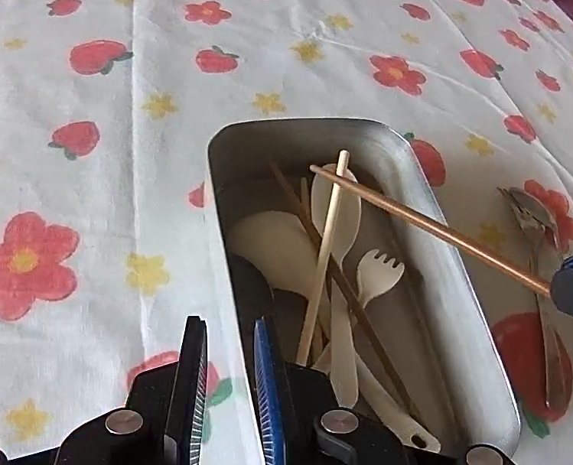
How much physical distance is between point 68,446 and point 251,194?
0.23 metres

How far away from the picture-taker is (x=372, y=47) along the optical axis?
1.388 ft

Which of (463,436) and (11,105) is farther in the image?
(11,105)

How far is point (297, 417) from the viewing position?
86 millimetres

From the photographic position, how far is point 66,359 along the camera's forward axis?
0.716 ft

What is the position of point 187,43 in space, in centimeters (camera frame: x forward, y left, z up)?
(37.5, 8.2, 16.3)

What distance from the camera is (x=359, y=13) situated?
45.7 centimetres

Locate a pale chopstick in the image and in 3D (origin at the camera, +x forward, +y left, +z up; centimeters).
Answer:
(325, 252), at (24.6, -2.0, -1.0)

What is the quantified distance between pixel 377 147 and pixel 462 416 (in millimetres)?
167

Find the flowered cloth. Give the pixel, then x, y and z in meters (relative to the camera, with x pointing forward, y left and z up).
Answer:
(19, 121), at (0.295, 0.193, 0.080)

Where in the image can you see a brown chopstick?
(431,225)

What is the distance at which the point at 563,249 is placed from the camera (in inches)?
12.98

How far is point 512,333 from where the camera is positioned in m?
0.28

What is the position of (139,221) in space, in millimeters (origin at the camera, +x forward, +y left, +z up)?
(272, 87, 6)

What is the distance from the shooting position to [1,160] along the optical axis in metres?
0.28

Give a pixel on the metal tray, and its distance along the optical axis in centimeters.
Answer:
(462, 274), 23.0 centimeters

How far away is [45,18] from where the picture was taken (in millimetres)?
368

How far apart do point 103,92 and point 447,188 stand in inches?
10.58

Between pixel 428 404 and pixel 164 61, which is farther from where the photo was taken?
pixel 164 61

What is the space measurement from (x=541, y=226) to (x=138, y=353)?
287 mm

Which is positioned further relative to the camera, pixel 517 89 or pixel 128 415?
pixel 517 89
